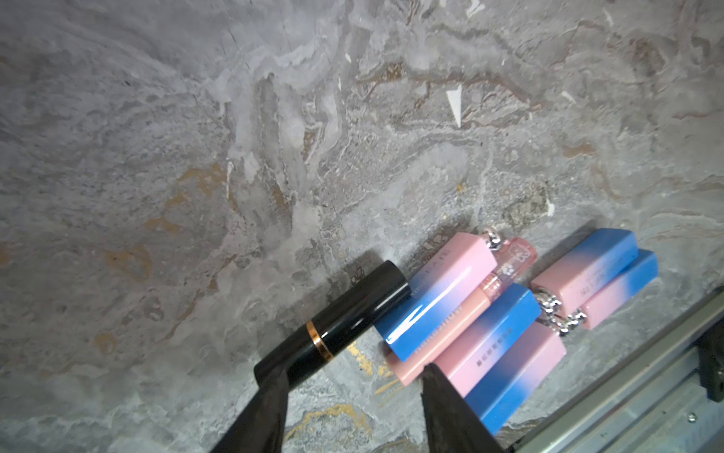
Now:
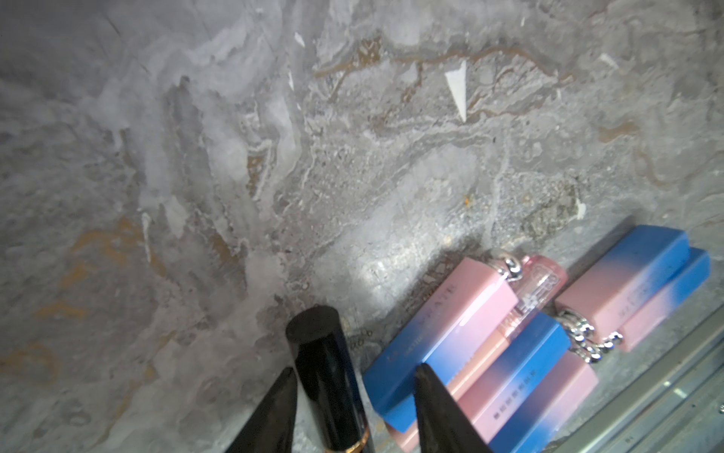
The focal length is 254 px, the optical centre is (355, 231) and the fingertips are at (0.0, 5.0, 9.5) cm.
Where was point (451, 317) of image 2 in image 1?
[444, 272]
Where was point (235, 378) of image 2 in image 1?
[273, 302]
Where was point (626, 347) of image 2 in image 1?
[589, 326]
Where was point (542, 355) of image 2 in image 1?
[516, 316]
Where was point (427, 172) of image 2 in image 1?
[430, 161]
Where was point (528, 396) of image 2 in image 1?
[506, 351]
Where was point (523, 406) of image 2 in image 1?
[502, 359]
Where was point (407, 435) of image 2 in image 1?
[408, 367]
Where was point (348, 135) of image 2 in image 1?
[375, 126]
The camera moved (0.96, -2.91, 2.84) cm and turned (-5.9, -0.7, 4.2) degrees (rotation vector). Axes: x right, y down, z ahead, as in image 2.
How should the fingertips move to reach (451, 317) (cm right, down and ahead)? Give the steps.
In image 1: (444, 272)
Lens distortion: small
With the camera's turn undone = (444, 272) rotated by (5.9, 0.7, -4.2) degrees = (448, 239)
Shift in y = 239 - 317 = -78 px
Pixels from centre = 239 - 231 = 8 px
Depth = (focal length * move down - pixels from centre * move ahead) / shift = (254 * (-2.91) - 8 * 2.84) / (-78) = (-739.14 - 22.72) / (-78) = -761.86 / (-78) = 9.8 cm
Right of the camera ≈ 3.7 cm
Down from the camera ≈ 3.1 cm
From the fingertips = (right, down, depth) - fingertips = (3.7, 3.1, 9.8) - (0.0, 5.0, 9.5) = (3.7, -1.9, 0.3) cm
Would closing now pinch that exact spot? maybe
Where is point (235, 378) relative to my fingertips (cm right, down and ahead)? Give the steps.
In image 1: (273, 302)
Lens distortion: small
With the camera's turn undone = (273, 302) rotated by (5.9, 0.7, -4.2) degrees = (283, 280)
Shift in y = 280 - 378 = -98 px
Pixels from centre = 280 - 231 = 49 px
Depth = (focal length * move down - pixels from centre * move ahead) / shift = (254 * (-2.91) - 49 * 2.84) / (-98) = (-739.14 - 139.16) / (-98) = -878.3 / (-98) = 9.0 cm
Right of the camera ≈ -4.2 cm
Down from the camera ≈ 4.8 cm
From the fingertips = (right, down, depth) - fingertips = (-4.2, 4.8, 9.0) - (0.0, 5.0, 9.5) = (-4.2, -0.2, -0.5) cm
Would closing now pinch that exact spot? maybe
